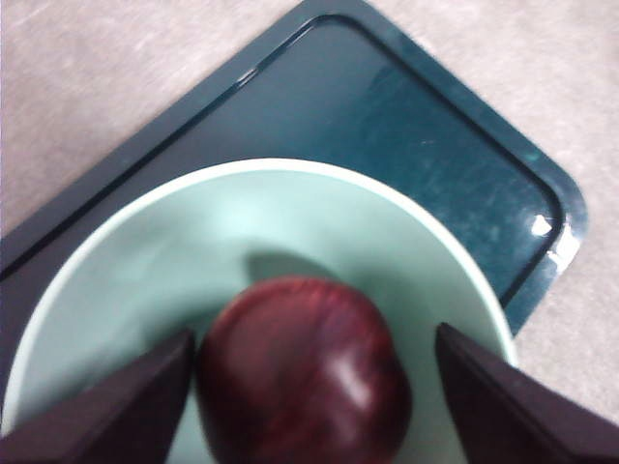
If the robot kept only the left half of the image, would the part of the bowl at (146, 262) still be visible?
yes
To put the tray at (406, 107) dead centre, is aiming the camera a bit more to the left the correct fix?
no
Suppose the tray at (406, 107) and a cup placed at the exact middle of the image trade positions. Which way does the cup travel, left or right?
right
